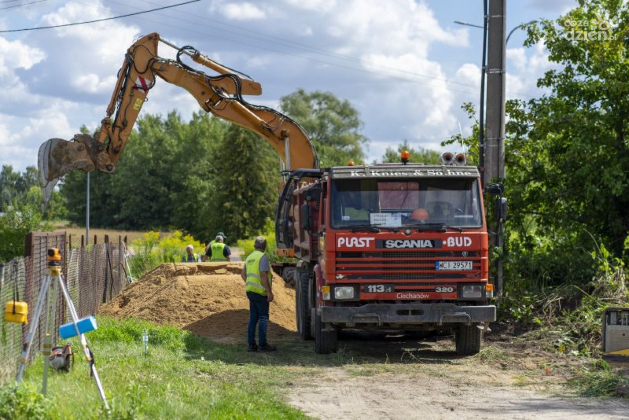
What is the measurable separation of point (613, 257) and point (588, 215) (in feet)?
5.11

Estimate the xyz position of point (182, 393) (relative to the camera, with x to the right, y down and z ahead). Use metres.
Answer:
(-1.41, 1.96, 9.93)

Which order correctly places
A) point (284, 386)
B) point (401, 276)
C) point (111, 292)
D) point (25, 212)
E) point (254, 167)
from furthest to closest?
point (254, 167) > point (25, 212) > point (111, 292) > point (401, 276) > point (284, 386)

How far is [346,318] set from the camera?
1352cm

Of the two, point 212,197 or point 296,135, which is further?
point 212,197

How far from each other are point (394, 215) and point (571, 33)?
24.5ft

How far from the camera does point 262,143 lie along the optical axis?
7319 cm

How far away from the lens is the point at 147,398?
9219 millimetres

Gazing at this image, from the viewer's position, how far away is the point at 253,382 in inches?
460

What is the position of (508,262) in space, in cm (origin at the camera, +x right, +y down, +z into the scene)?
(366, 99, 1750)

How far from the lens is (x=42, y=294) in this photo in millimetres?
8703

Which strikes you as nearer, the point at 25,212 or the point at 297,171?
the point at 297,171

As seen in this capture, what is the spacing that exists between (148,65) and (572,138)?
9000 mm

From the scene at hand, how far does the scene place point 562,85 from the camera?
19109 mm

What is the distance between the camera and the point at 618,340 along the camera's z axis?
13.2m

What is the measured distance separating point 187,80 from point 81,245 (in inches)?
169

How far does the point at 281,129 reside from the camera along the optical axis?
20.6m

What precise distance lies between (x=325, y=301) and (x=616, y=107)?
26.3 ft

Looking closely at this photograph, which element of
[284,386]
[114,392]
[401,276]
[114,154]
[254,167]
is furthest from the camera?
[254,167]

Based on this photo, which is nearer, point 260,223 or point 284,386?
point 284,386

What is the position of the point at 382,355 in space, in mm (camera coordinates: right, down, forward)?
(1086, 2337, 14906)

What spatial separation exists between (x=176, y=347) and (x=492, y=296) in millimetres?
5313

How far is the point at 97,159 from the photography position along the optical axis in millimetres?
19359
